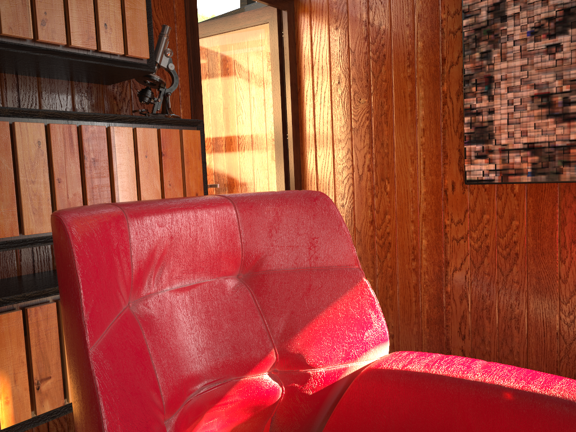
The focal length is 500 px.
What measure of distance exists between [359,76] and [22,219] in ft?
5.61

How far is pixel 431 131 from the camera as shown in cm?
227

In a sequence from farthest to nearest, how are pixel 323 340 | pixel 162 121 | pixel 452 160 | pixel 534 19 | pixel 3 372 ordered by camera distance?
pixel 452 160 > pixel 534 19 > pixel 162 121 > pixel 3 372 > pixel 323 340

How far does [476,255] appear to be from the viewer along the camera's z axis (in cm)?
219

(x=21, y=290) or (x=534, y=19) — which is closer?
(x=21, y=290)

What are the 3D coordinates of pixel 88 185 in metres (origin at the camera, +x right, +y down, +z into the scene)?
(-0.61, -0.09, 1.51)

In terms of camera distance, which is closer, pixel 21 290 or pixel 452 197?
pixel 21 290

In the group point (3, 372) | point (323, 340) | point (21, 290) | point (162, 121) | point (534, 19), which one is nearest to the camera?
point (323, 340)

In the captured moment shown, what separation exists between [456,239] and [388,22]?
1067 millimetres

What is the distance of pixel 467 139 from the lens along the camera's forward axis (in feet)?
6.95

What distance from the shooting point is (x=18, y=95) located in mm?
1655

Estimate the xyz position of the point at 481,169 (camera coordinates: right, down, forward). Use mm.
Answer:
(806, -193, 2075)

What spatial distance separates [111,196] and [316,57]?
1.49 metres

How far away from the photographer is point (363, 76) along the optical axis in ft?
8.12

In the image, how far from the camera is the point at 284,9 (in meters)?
2.66

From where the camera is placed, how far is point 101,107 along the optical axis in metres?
1.88

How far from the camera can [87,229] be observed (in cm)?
64

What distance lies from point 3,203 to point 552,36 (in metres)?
1.95

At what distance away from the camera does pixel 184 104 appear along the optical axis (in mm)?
2172

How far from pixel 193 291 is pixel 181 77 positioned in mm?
1489

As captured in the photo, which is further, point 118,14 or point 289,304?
point 118,14

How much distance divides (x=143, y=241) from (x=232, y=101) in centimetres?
225

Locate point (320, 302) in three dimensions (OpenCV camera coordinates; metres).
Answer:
(0.06, 0.17, 0.96)
